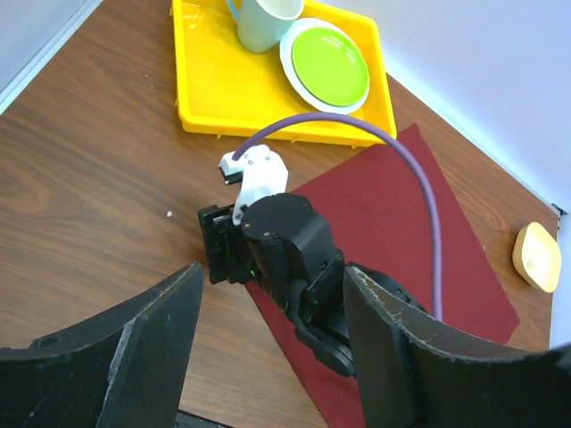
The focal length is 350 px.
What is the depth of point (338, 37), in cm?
62.3
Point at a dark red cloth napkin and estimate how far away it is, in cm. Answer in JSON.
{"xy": [369, 198], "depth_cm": 63.8}
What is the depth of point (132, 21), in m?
0.503
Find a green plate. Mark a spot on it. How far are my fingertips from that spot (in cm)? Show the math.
Where the fingertips would meet: pixel (272, 274), depth: about 14.8 cm
Green plate: pixel (330, 64), depth: about 61.3 cm
Forward = object depth - fingertip depth = 61.3 - 14.8 = 46.5 cm
Right of the fingertips: about 7.8 cm
Down from the fingertips: about -29.4 cm
Total distance = sqrt(forward^2 + right^2 + down^2) = sqrt(46.5^2 + 7.8^2 + (-29.4)^2) = 55.6 cm
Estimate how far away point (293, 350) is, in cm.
51.2
